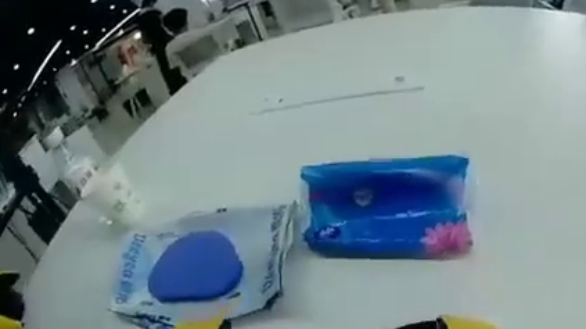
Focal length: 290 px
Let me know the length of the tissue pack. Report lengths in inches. roughly 4.8 inches
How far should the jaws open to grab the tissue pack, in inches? roughly 2.9 inches
